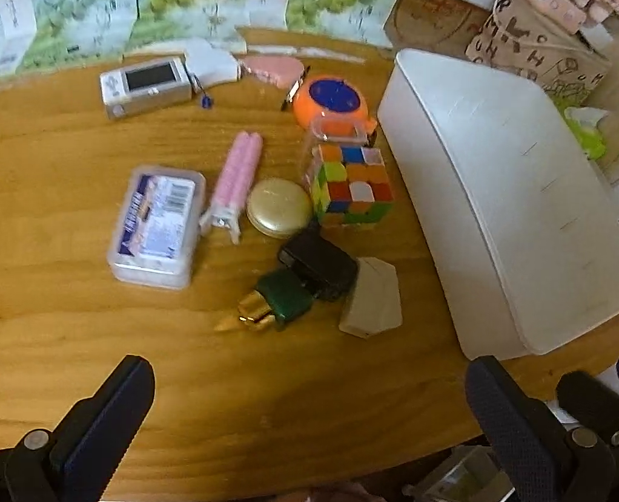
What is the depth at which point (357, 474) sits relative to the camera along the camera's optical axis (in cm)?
23.6

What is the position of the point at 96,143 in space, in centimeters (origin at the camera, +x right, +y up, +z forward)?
(-20.2, 10.2, 30.2)

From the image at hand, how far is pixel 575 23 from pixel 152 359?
2.135 ft

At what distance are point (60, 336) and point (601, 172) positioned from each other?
0.736 m

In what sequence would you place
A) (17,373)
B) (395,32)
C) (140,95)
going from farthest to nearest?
(395,32) → (140,95) → (17,373)

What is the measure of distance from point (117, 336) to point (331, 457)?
0.582ft

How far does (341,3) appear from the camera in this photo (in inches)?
17.49

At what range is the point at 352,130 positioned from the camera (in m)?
0.299

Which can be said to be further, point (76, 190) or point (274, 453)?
point (76, 190)

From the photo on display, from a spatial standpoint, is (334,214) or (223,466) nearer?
(223,466)

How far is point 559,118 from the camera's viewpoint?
36.8 cm

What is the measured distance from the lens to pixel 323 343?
0.275 metres

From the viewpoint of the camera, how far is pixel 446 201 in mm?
297

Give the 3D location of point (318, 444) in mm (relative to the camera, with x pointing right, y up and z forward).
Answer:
(7, -138, 241)

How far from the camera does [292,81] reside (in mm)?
376

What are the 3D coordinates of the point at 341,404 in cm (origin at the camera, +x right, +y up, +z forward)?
(2.4, -11.4, 25.8)

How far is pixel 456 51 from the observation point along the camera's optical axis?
0.532 meters

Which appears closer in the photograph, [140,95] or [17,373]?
[17,373]

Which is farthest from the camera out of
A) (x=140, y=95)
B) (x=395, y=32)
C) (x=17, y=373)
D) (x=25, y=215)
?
(x=395, y=32)

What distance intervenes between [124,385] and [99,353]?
0.182 m

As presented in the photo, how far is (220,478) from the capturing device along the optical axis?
215mm

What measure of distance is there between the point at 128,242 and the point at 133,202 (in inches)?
1.27
